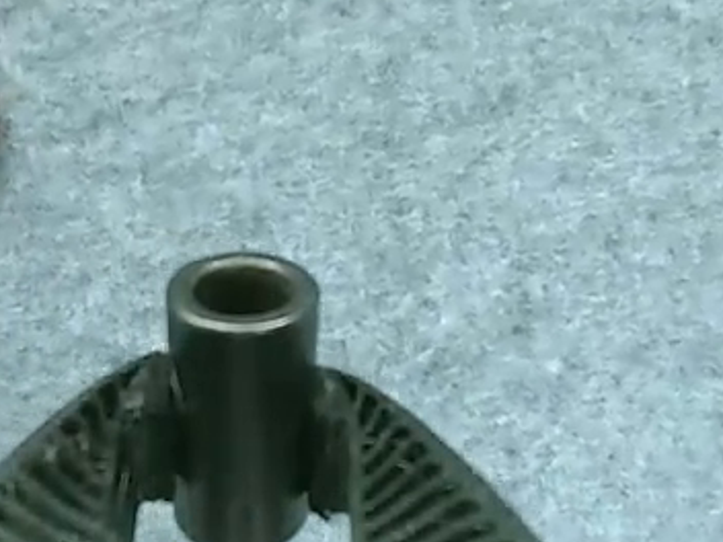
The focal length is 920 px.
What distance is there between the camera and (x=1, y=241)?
0.219 metres

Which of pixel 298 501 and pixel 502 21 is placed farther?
pixel 502 21

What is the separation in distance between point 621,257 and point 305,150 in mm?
79

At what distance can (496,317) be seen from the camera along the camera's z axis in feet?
0.727

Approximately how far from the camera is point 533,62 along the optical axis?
227 millimetres

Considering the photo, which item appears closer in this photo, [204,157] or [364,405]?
[364,405]

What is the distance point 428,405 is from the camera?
22.0 centimetres

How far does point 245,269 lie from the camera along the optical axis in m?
0.117

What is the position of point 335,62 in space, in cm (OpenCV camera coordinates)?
(-0.6, -5.2, 22.6)

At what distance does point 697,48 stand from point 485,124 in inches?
2.15

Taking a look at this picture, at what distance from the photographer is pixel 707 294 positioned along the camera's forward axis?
224 mm

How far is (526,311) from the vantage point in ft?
0.728

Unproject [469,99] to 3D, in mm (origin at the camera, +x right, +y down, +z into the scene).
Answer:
(26, -42, 226)

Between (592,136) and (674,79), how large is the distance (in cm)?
2.5

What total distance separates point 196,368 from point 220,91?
129mm

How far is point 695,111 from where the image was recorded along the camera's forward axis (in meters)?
0.228

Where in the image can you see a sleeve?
[241, 325]

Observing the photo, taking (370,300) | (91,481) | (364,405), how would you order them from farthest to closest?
(370,300)
(364,405)
(91,481)
